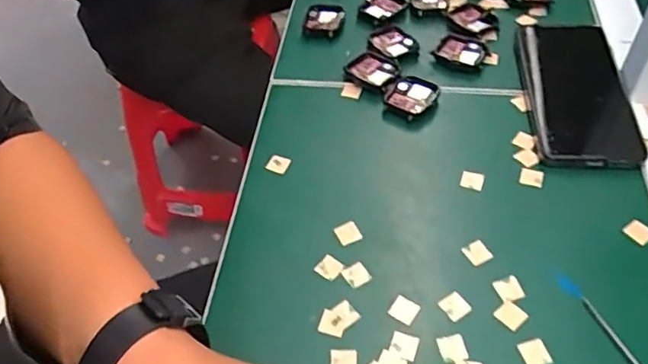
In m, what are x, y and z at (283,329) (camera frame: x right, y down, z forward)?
(-0.025, 0.092, 0.362)

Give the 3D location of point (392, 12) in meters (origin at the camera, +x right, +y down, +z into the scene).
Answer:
(0.068, -0.168, 0.574)

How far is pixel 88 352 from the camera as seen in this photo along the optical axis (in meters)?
0.292

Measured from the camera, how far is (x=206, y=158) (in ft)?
4.769

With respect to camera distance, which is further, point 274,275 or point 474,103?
point 474,103

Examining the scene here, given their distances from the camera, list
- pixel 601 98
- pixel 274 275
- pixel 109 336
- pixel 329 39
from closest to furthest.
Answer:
pixel 109 336 → pixel 274 275 → pixel 601 98 → pixel 329 39

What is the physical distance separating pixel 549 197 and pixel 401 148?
0.117 metres

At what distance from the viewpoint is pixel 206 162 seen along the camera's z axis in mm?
1453

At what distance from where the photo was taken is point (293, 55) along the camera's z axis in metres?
0.540

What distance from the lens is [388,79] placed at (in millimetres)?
506

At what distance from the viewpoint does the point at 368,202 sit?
431 millimetres

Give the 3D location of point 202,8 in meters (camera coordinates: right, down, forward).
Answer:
(-0.175, -0.249, 0.832)

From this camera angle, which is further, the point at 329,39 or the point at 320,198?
the point at 329,39

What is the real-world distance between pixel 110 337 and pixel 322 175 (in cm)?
21.0

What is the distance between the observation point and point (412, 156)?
0.458m

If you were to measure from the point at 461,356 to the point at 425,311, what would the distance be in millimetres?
36

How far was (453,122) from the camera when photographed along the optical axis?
0.481 m

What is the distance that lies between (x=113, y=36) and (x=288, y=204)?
0.565 meters

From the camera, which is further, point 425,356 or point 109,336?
point 425,356

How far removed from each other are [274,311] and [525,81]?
297 millimetres

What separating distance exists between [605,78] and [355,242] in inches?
10.35

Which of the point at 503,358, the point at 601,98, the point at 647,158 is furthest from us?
the point at 601,98

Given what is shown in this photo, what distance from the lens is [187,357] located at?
0.880ft
